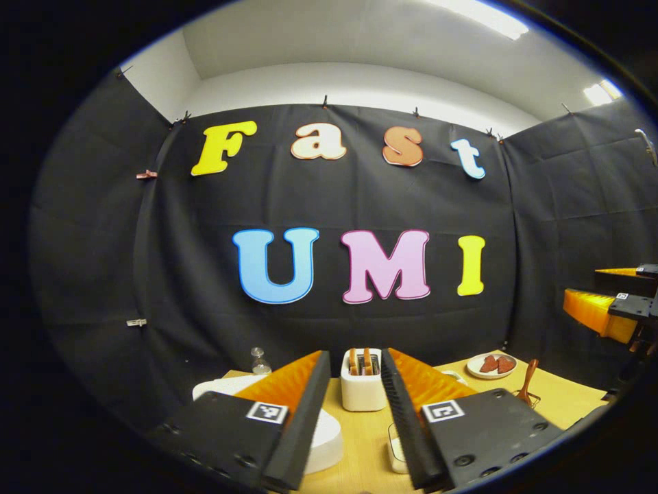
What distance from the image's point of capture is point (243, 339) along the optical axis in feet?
2.456

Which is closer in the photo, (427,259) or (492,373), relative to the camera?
(492,373)

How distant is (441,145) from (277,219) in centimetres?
86.8

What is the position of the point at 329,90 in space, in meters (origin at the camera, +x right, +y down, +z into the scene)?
(-0.025, -0.969, 0.910)

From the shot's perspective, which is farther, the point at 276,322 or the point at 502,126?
the point at 502,126

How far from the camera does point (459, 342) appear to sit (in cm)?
76.8

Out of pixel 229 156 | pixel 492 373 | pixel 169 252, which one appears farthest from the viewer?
pixel 229 156

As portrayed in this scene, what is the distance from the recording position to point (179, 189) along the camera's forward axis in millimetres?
798

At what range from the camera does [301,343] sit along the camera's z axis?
0.760 m

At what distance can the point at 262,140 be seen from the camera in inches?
33.49

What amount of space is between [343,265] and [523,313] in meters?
0.933

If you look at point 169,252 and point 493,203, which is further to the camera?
point 493,203

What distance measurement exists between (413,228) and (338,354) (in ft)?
2.093

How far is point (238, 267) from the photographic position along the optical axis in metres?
0.786

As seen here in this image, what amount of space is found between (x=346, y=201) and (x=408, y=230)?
0.904 ft

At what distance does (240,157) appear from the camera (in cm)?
83.5

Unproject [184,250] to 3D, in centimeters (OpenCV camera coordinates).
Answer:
(-60.3, 1.5, 77.3)

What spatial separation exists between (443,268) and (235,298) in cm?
84.3

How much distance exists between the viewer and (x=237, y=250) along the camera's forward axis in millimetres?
794

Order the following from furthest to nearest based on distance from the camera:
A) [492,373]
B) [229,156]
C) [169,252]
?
1. [229,156]
2. [169,252]
3. [492,373]

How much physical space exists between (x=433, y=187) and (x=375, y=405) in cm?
94.8

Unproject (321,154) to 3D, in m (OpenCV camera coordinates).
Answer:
(-0.038, -0.446, 0.854)

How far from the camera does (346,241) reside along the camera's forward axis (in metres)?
0.811
